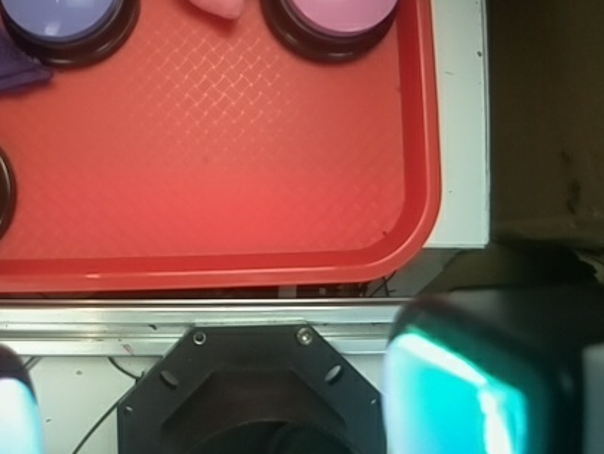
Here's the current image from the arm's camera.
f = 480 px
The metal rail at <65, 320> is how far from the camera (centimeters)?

about 26.8 cm

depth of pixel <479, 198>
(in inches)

about 13.2 in

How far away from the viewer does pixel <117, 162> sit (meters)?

about 0.281 m

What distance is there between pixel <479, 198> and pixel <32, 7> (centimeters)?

about 30.2 cm

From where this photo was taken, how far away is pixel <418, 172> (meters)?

about 0.314 m

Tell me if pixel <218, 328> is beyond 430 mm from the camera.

no

